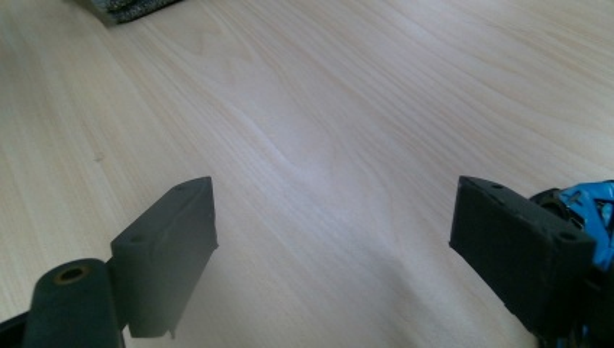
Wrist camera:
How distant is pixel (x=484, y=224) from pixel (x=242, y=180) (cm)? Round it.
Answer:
12 centimetres.
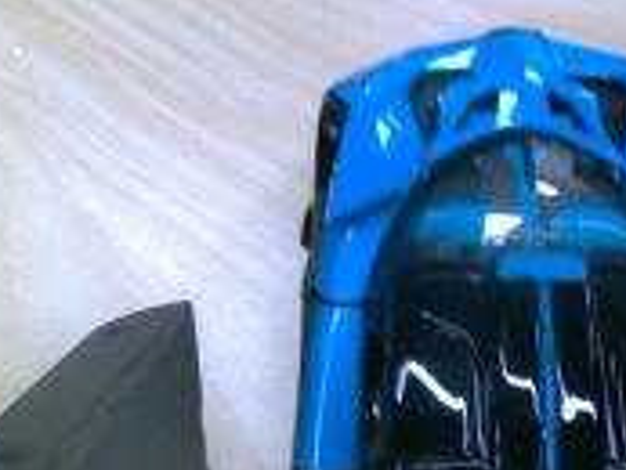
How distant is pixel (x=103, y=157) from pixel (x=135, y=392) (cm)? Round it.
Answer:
9 centimetres.
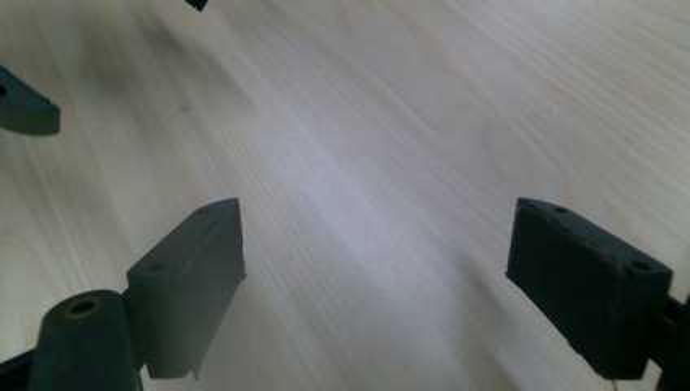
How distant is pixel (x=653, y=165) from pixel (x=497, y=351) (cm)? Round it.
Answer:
10 centimetres.
